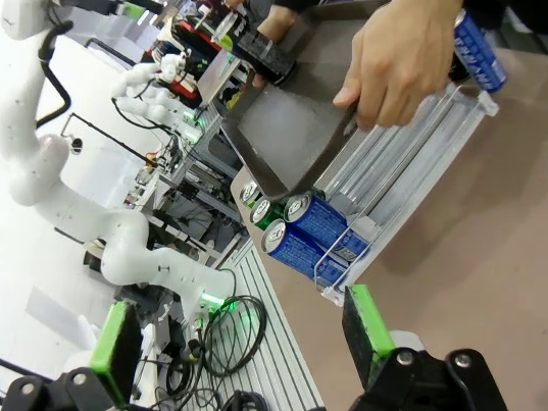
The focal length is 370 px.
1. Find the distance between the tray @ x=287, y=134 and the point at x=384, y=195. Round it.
Around 18 centimetres, point to point.
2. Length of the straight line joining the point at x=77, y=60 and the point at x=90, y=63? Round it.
About 16 centimetres apart.
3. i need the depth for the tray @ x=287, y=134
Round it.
52 centimetres.
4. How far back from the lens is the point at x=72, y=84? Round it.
It's about 356 centimetres away.
